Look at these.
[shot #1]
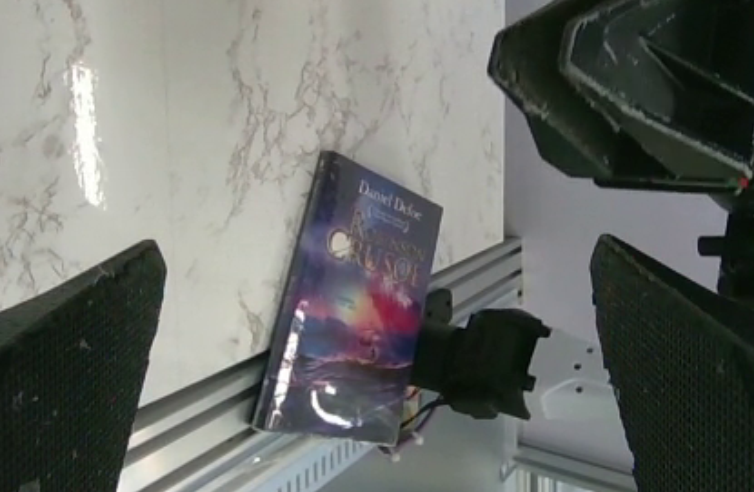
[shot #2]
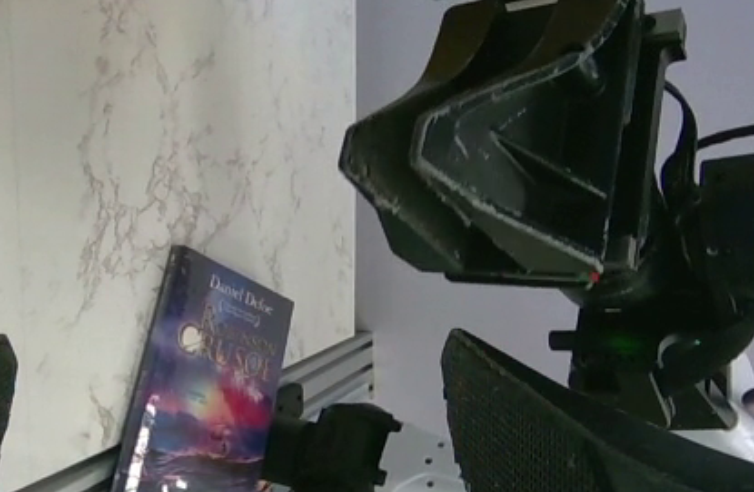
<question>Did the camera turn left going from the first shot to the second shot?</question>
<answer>no</answer>
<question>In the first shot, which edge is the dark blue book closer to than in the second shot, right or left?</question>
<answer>right</answer>
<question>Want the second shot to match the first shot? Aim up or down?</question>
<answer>down</answer>
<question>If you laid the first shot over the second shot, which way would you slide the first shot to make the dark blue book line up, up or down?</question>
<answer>down</answer>
